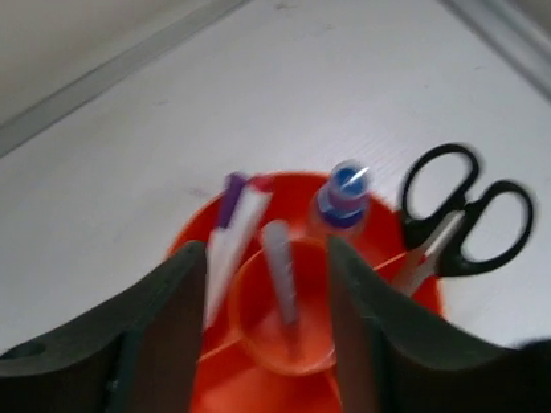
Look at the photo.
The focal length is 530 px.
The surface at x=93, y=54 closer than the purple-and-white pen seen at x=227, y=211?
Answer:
no
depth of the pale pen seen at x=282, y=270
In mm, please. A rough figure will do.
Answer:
246
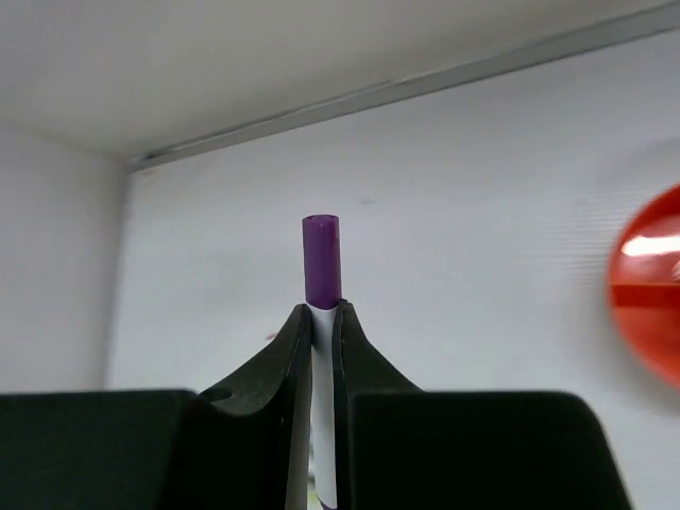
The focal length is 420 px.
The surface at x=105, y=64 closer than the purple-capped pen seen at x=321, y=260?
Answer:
no
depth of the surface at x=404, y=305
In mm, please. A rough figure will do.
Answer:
446
